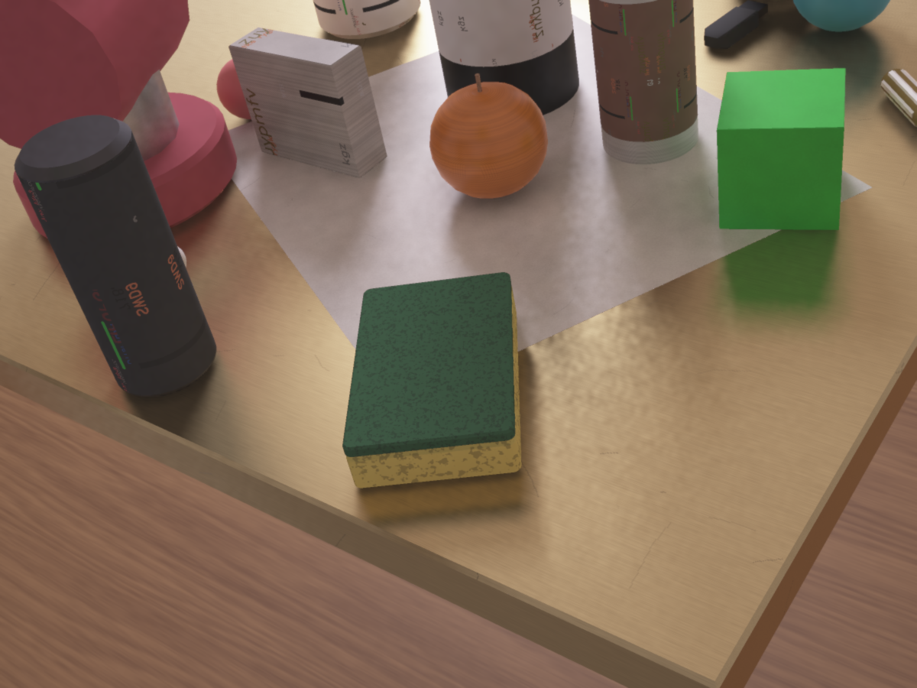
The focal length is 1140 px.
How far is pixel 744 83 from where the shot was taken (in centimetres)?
59.0

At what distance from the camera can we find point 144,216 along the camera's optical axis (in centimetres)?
51.5

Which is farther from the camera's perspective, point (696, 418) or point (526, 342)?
point (526, 342)

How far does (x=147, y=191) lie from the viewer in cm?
51.5

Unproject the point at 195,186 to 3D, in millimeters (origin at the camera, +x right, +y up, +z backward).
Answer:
(-160, 95, -689)

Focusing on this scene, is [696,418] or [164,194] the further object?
[164,194]

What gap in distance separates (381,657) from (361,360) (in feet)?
3.123

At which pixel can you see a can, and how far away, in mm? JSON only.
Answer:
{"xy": [118, 252], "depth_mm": 512}

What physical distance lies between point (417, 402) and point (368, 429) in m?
0.025

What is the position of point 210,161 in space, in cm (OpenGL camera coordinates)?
(-15.2, 11.2, -69.6)

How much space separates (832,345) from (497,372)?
0.154m

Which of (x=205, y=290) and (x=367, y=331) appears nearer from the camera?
(x=367, y=331)

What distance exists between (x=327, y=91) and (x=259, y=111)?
73 millimetres

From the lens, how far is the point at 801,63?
2.357 feet

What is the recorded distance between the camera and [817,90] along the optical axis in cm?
57.3

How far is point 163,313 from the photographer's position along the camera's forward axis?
0.540 meters

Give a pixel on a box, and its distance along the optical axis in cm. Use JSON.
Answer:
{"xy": [309, 100], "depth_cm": 68.4}

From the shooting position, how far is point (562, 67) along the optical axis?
0.715 metres

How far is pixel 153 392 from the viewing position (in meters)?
0.562
